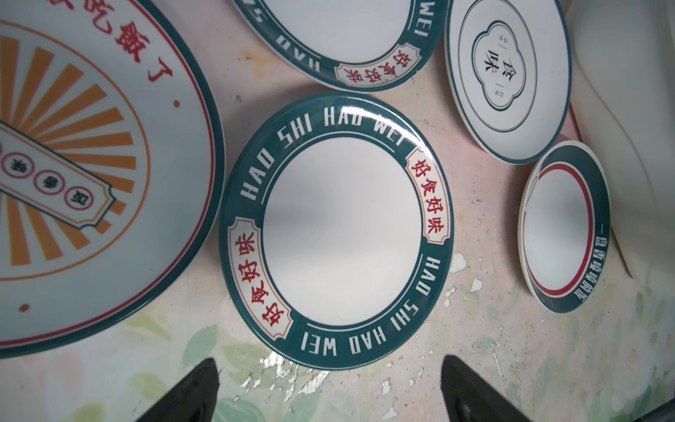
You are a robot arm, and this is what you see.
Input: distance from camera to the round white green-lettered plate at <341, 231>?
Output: 18.2 centimetres
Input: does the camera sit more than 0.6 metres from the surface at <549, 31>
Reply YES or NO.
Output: NO
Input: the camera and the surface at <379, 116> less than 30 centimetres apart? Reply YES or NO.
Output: YES
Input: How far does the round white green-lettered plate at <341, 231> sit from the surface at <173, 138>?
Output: 12.0 centimetres
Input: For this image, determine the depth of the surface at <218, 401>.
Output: 15.4 centimetres
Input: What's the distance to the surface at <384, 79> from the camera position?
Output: 17.6 centimetres
